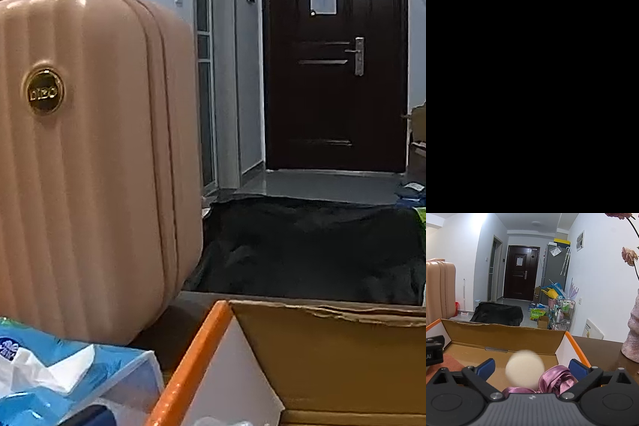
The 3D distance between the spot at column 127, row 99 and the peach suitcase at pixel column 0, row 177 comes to 0.092 m.
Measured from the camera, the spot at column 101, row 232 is 0.317 m away.
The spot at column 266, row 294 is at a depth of 1.148 m.
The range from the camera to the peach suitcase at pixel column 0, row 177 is 0.326 m.
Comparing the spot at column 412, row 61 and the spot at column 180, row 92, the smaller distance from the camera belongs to the spot at column 180, row 92.
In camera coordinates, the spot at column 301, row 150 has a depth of 4.600 m.
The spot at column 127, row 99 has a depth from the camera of 0.311 m.
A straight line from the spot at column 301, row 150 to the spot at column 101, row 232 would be 4.387 m long.
